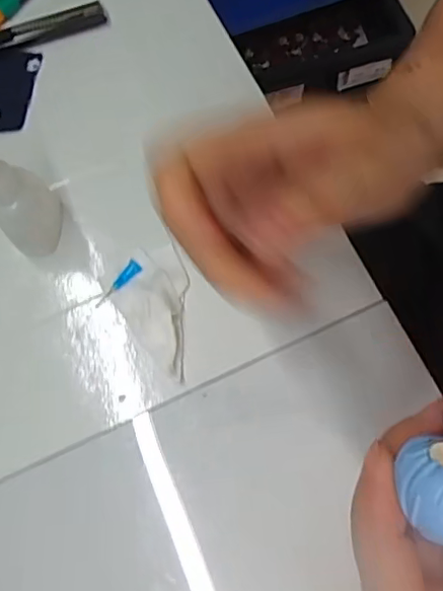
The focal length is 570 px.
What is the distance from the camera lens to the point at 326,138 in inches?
7.29

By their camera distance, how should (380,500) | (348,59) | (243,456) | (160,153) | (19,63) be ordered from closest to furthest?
(380,500) < (160,153) < (243,456) < (19,63) < (348,59)

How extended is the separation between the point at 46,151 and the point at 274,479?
0.218 meters

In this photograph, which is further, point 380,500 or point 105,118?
point 105,118

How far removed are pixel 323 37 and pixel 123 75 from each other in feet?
2.392

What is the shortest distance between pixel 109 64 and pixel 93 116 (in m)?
0.037

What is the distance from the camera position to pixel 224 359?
0.288m

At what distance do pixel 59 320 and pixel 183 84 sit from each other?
0.160 meters

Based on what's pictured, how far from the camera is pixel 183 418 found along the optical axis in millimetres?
283

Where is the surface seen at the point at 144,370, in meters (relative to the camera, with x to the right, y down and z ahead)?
(-0.038, 0.036, 0.285)

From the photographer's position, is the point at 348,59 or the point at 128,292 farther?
the point at 348,59

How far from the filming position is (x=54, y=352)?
299mm

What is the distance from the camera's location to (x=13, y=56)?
1.097 feet

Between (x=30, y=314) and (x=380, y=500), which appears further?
(x=30, y=314)

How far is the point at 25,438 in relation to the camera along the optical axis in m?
0.286

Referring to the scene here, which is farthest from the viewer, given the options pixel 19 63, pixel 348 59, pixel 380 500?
pixel 348 59

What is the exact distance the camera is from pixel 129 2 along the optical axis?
34.8cm

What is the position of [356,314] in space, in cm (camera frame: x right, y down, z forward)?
(6.8, 0.9, 29.0)

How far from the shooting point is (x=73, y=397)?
29.0 centimetres

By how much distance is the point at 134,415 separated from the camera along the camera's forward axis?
280 mm

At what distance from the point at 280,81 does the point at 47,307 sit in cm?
64.3

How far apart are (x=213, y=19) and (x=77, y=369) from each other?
229mm

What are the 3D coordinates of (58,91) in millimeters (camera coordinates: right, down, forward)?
(-101, -125, 336)
